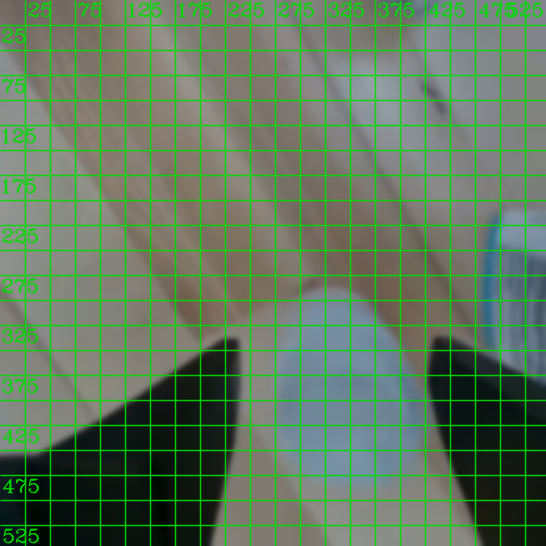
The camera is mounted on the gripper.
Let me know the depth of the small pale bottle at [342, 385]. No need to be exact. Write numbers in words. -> One hundred two millimetres
